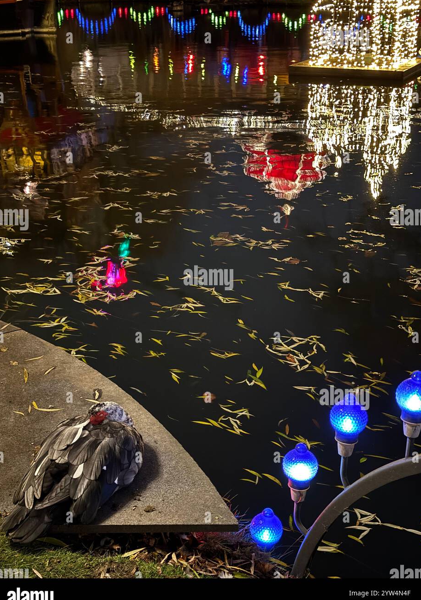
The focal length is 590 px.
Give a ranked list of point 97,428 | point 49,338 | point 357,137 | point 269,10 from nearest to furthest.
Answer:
point 97,428 < point 49,338 < point 357,137 < point 269,10

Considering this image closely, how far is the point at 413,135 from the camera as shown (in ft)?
41.0

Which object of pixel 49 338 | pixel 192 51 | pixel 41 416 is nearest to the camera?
pixel 41 416

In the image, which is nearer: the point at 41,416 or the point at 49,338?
the point at 41,416

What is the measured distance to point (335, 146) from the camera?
11.8 m

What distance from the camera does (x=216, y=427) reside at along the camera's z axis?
464cm

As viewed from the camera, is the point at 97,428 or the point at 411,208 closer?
the point at 97,428

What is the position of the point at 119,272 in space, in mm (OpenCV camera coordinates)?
(-1078, -326, 7032)

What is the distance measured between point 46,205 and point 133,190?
1411 mm

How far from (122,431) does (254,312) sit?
2.80 m

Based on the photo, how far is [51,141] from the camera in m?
12.1

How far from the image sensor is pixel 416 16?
1989 cm

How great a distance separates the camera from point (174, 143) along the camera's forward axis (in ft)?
39.3

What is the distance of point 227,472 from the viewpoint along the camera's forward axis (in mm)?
4216

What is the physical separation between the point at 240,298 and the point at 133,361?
1.57 metres

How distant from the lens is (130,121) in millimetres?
13733

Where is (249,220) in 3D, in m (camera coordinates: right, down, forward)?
(0.56, -1.12, 8.41)

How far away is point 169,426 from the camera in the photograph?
466cm

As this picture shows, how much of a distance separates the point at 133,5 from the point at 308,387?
5728 centimetres

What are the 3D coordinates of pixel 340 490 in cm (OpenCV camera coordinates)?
(89, 130, 404)

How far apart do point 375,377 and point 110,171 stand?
6.73 m

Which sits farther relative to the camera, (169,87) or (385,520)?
(169,87)

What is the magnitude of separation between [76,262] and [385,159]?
21.2 ft
